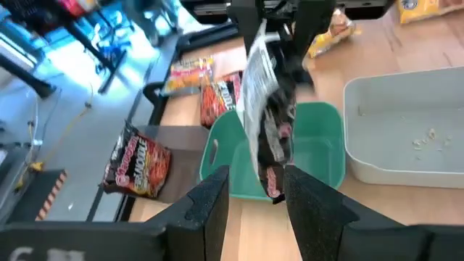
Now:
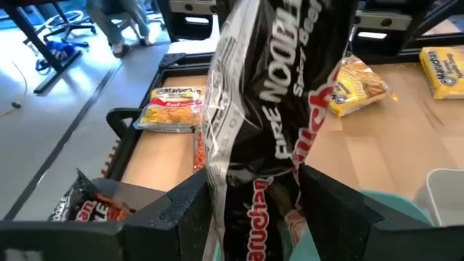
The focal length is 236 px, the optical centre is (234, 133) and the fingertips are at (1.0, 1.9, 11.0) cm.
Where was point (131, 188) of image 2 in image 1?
[164, 129]
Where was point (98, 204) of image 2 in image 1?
[140, 138]
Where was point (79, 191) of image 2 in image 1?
[128, 131]
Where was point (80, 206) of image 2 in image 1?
[129, 139]
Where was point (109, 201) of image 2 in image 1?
[147, 138]
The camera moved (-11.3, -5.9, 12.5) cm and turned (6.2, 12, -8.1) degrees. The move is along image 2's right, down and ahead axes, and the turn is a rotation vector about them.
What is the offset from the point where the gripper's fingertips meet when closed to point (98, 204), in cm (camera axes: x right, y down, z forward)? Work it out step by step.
Same point in image 1: (140, 138)
Lens distortion: small
Corrected for the turn = (140, 138) rotated by (-6.2, -12, 8.1) degrees = (74, 147)
Parallax in y = 147 - 204 = -57 px
Pixels from centre = 147 - 133 = 14 px
Depth = (focal length · move down - pixels from centre · move ahead) / parallax = (236 · (-5.9) - 14 · 12.5) / (-57) = (-1392.4 - 175) / (-57) = -1567.4 / (-57) = 27.5 cm
Right of the camera ≈ -16.0 cm
Down from the camera ≈ 8.4 cm
Offset = (right, down, depth) - fingertips = (-16.0, 8.4, 27.5) - (1.0, 1.9, 11.0) = (-17.0, 6.5, 16.5) cm
Would closing now pinch that exact spot? no
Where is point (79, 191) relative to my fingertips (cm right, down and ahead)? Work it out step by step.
Same point in image 1: (128, 131)
Lens distortion: small
Corrected for the turn = (128, 131) rotated by (-6.2, -12, 8.1) degrees = (61, 137)
Parallax in y = 137 - 191 = -54 px
Pixels from centre = 137 - 133 = 4 px
Depth = (focal length · move down - pixels from centre · move ahead) / parallax = (236 · (-5.9) - 4 · 12.5) / (-54) = (-1392.4 - 50) / (-54) = -1442.4 / (-54) = 26.7 cm
Right of the camera ≈ -17.8 cm
Down from the camera ≈ 6.7 cm
Offset = (right, down, depth) - fingertips = (-17.8, 6.7, 26.7) - (1.0, 1.9, 11.0) = (-18.8, 4.8, 15.7) cm
Would closing now pinch that exact spot? no
